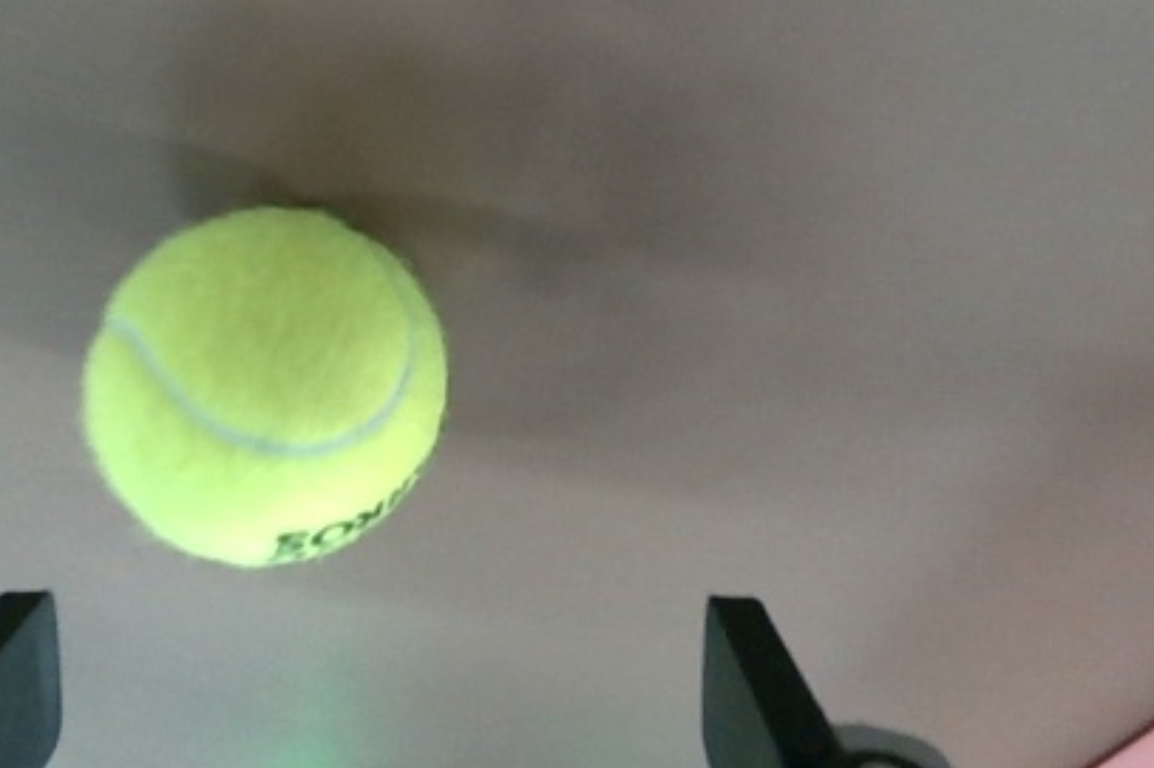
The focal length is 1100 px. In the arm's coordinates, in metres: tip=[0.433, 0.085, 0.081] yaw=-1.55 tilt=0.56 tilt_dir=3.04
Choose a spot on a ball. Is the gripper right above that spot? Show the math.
Ball: pixel (267, 386)
Spot straight below the gripper: (419, 414)
Gap right in the image ≈ -0.024 m
Gap up in the image ≈ 0.014 m
Image right, in the arm's axes = (cos(yaw), sin(yaw)) = (cos(-1.55), sin(-1.55)) = (0.021, -1.000)
Image up, in the arm's axes = (-sin(yaw), cos(yaw)) = (1.000, 0.021)
Move = gap right × image right + gap up × image up = -0.024 × (0.021, -1.000) + 0.014 × (1.000, 0.021) = (0.013, 0.024) m
Goal = tip + move = (0.433, 0.085) + (0.013, 0.024) = (0.446, 0.109) m
Length of the move = √(0.013² + 0.024²) = 0.027 m
Lined up (within 0.02 m)? 0.027 ≥ 0.02, so no
